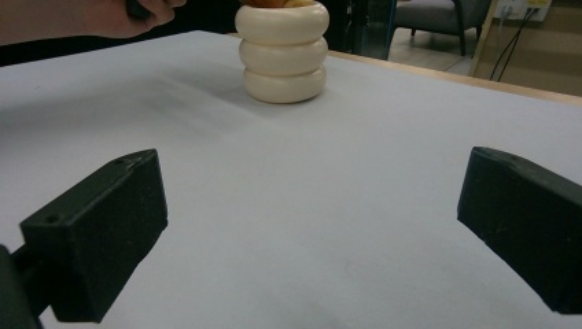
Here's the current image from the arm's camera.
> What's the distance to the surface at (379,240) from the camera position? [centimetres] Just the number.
17.9
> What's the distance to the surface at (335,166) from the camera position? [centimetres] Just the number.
24.3
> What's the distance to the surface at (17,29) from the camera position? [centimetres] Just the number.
27.7
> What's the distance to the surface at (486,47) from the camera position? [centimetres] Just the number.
129.4
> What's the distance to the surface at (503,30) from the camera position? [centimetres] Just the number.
123.5
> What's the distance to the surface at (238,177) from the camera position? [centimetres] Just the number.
23.5
